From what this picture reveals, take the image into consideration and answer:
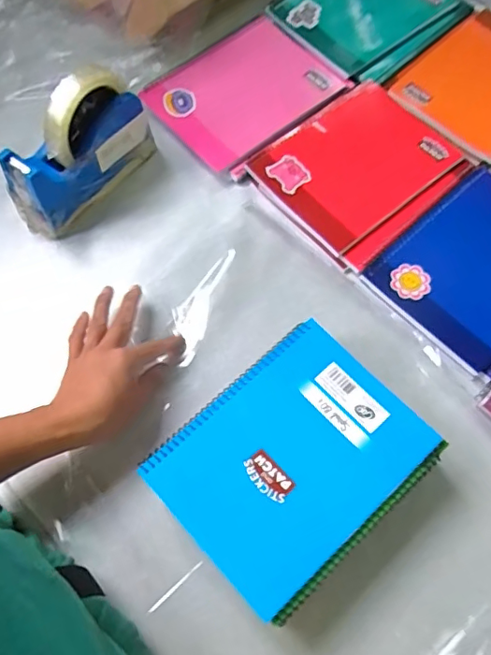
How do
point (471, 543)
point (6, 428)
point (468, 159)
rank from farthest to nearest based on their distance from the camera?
point (468, 159) > point (471, 543) > point (6, 428)

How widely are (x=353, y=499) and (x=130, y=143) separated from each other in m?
0.424

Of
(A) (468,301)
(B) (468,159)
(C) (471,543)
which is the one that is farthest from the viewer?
(B) (468,159)

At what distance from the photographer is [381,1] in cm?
70.3

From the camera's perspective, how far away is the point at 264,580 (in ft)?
1.228

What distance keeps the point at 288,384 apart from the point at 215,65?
0.423m

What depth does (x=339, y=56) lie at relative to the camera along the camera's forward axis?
0.698m

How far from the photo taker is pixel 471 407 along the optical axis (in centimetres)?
49.5

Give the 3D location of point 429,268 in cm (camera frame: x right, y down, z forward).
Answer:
(18.5, -5.8, 54.2)

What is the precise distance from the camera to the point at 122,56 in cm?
64.4

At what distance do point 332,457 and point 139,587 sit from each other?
192 millimetres

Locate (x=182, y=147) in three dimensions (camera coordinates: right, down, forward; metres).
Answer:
(-0.072, -0.202, 0.607)

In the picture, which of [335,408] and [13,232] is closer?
[335,408]

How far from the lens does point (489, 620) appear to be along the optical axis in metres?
0.421

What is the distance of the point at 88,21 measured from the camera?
580mm

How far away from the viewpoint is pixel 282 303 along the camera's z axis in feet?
1.771

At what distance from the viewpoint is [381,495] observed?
400mm

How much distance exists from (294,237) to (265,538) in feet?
1.017

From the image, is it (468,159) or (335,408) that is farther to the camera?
(468,159)

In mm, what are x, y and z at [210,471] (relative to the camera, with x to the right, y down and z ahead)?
(-28, 114, 408)

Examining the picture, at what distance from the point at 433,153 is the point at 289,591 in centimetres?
48.3

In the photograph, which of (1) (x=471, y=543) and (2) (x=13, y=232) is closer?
(1) (x=471, y=543)

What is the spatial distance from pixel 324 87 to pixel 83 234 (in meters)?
0.334
